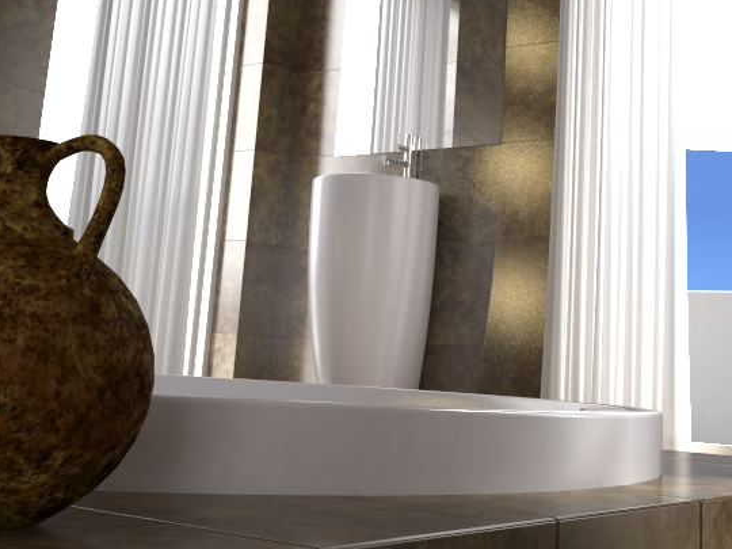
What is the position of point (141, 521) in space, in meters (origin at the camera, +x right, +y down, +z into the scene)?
(-0.17, 0.18, 0.93)

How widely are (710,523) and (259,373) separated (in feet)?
11.2

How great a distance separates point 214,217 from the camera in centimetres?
469

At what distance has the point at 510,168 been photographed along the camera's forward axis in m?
4.14

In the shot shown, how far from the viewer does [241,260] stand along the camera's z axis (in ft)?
15.2

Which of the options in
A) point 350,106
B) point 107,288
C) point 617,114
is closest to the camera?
point 107,288

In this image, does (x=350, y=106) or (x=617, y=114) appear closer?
(x=617, y=114)

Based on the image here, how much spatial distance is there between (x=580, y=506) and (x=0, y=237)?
656mm

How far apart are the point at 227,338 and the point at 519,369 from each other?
47.2 inches

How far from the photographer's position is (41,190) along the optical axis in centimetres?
88

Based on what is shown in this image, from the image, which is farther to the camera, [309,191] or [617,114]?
[309,191]

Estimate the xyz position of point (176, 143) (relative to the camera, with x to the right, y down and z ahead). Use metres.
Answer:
(-0.69, -0.48, 4.30)

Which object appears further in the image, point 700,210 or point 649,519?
point 700,210

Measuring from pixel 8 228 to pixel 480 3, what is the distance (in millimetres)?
3641

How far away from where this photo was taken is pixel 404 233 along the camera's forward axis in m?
4.02

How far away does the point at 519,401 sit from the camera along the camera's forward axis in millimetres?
2430

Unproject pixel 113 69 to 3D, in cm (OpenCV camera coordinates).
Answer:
(-88, -71, 406)

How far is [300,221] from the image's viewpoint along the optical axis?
4726mm

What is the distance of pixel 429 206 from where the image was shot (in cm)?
410

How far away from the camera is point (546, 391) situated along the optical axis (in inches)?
154

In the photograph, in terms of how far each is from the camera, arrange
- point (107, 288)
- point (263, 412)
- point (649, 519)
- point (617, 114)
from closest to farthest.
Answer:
1. point (107, 288)
2. point (263, 412)
3. point (649, 519)
4. point (617, 114)

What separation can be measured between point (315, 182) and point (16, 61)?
1.08 m

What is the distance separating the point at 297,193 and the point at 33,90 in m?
1.26
